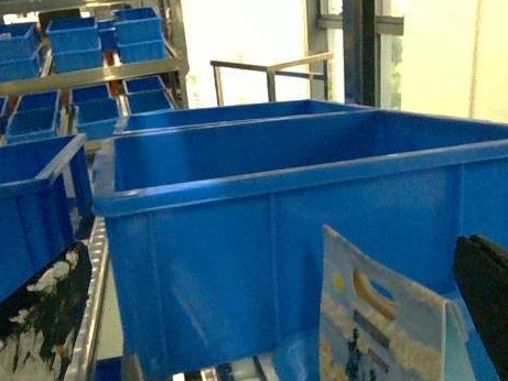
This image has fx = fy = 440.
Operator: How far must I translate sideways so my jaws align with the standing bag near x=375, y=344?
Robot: Right 7.4 centimetres
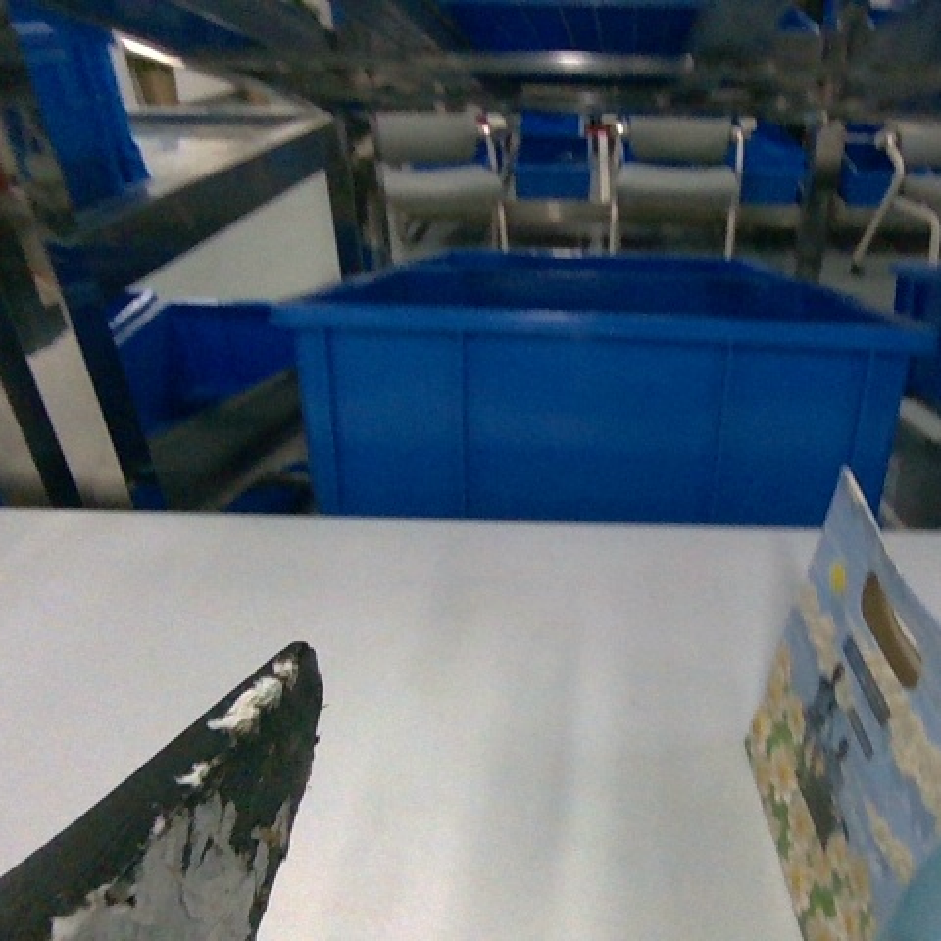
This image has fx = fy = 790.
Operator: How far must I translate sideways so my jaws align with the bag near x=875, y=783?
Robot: Right 8.7 centimetres
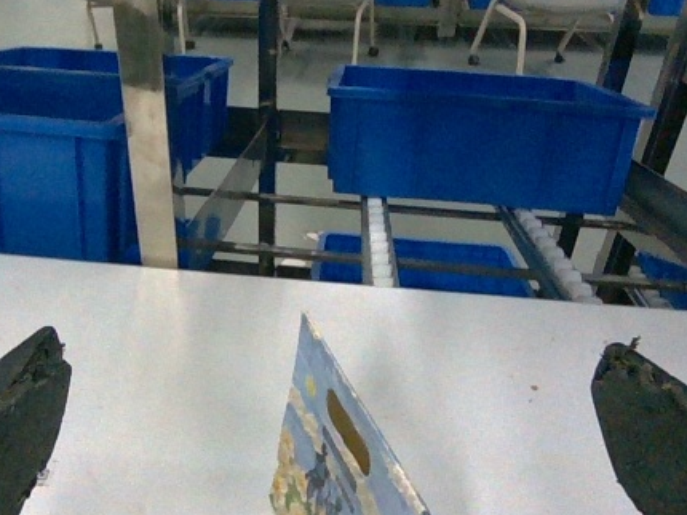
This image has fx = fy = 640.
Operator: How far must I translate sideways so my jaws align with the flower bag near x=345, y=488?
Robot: Right 2.4 centimetres
